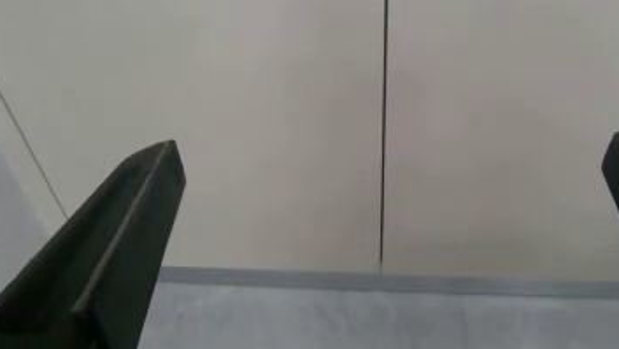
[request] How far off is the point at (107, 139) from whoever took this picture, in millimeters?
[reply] 597 mm.
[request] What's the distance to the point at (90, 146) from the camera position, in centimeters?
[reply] I'd estimate 60.7 cm.
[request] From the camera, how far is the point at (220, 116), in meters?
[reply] Looks like 0.564 m.
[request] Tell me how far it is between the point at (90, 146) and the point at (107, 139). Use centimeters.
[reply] 2.4 cm
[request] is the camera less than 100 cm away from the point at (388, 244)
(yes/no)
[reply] yes
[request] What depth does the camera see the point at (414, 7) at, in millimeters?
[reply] It's roughly 466 mm from the lens.
